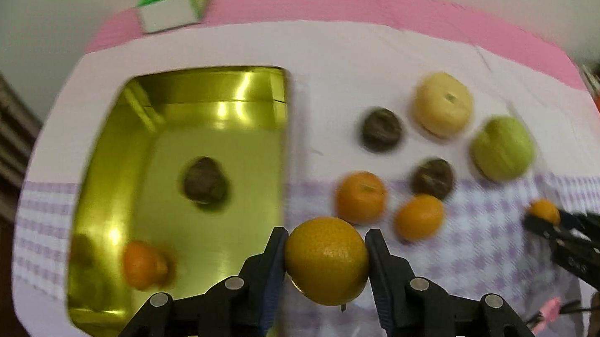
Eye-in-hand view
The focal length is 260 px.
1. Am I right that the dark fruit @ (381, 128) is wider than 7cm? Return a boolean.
False
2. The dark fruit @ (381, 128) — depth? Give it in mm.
Roughly 221mm
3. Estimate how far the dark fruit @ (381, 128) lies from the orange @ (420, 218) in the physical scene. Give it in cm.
Roughly 8.6cm
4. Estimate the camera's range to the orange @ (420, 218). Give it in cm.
Roughly 18.1cm
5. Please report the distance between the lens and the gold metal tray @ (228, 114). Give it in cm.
Roughly 23.7cm
